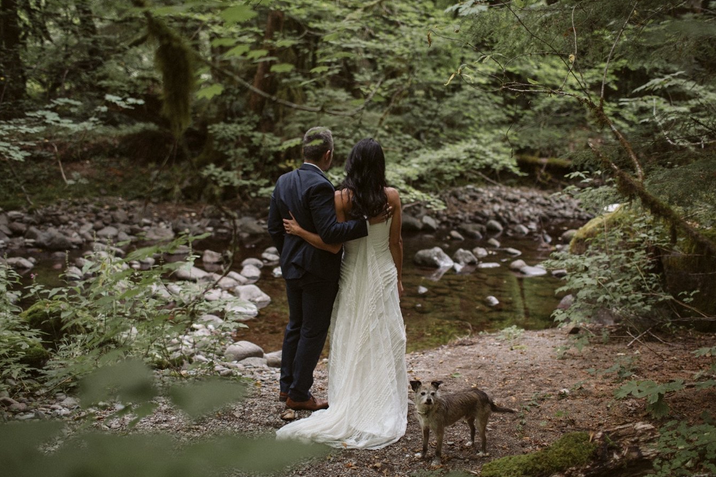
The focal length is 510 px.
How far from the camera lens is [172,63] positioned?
5.18 metres

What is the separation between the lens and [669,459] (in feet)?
8.11

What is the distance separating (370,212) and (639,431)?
2017 millimetres

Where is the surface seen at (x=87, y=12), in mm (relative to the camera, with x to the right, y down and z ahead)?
(-6050, -5058, 11242)

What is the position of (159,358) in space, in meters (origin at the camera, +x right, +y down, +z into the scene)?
(-1.72, 1.04, 4.37)

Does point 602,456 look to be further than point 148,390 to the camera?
Yes

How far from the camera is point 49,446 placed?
107cm

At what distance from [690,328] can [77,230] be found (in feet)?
37.4

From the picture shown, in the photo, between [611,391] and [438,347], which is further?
[438,347]

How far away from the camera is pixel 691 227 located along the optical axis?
3.36 metres

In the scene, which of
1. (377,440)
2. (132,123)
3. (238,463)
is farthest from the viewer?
(132,123)

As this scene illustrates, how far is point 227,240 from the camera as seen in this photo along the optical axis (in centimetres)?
1188

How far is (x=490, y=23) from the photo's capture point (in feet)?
12.6

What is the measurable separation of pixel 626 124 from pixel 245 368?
11.5m

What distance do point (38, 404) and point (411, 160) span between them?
8.96 m

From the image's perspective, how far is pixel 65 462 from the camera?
104 cm

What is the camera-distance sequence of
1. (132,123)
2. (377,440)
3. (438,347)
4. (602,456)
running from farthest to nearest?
(132,123) > (438,347) > (377,440) > (602,456)

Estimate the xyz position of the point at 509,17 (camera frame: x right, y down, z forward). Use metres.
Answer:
(1.13, -1.64, 3.79)

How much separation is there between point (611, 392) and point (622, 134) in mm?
1972

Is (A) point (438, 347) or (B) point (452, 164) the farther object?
(B) point (452, 164)

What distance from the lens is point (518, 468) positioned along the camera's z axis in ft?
8.18

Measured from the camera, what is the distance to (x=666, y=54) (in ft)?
12.2

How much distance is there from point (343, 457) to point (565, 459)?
1364 millimetres
